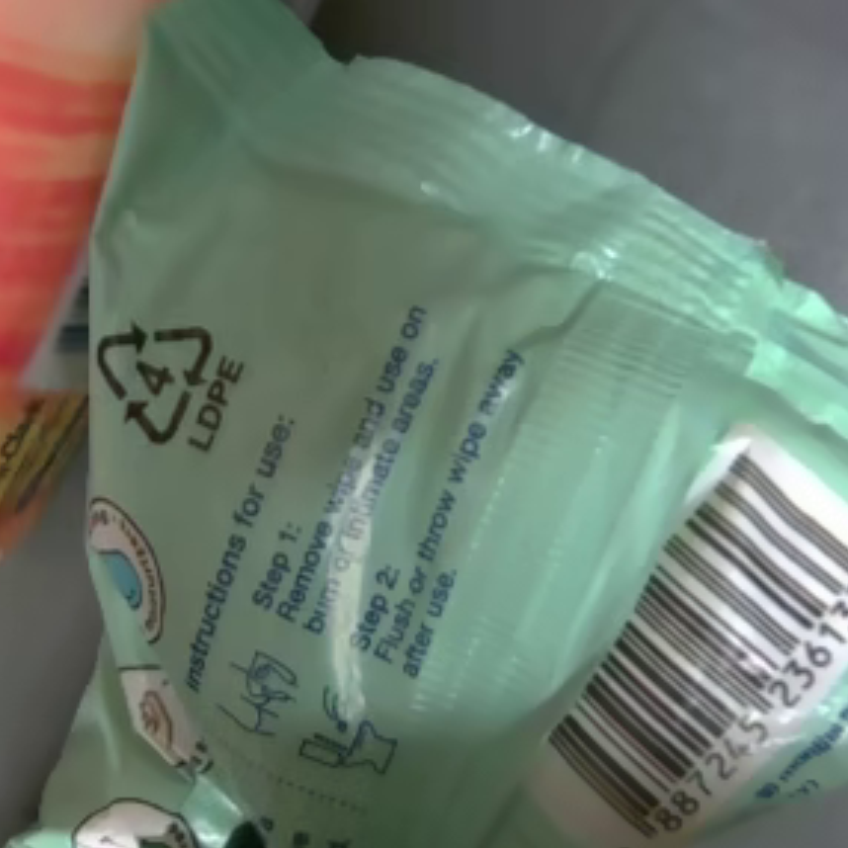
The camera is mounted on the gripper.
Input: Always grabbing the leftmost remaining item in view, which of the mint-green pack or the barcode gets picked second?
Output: the barcode
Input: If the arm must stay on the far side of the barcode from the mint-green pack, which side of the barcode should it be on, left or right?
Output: right
